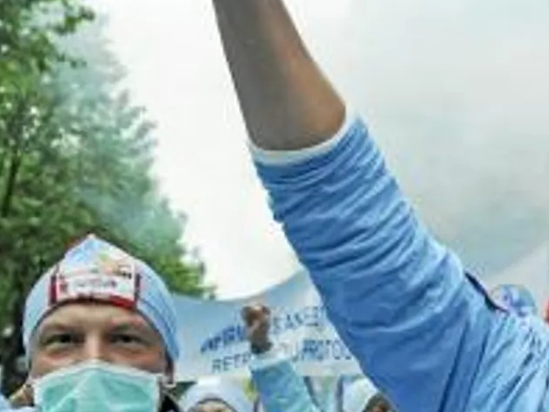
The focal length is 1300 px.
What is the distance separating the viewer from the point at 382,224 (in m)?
1.73

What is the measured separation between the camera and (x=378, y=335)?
5.99 feet

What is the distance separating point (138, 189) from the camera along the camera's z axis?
33.7 meters

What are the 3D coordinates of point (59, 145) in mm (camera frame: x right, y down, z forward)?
(-4057, -1125, 25268)

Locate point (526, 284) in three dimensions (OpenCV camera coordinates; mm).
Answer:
(1411, 438, 7219)

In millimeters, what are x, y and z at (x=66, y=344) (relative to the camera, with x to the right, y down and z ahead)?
(-374, 250, 2366)

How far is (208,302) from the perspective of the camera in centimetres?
853

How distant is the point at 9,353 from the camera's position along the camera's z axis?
27110 mm

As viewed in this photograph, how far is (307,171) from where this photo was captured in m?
1.68

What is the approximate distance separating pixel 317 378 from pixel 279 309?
124 centimetres

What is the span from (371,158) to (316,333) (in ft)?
20.9

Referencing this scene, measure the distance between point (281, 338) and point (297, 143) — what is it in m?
6.50

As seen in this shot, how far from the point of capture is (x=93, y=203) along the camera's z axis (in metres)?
27.4

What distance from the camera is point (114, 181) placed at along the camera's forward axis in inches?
1140

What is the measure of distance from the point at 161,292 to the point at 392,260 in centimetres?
82

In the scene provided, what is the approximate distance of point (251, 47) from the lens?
5.40 feet
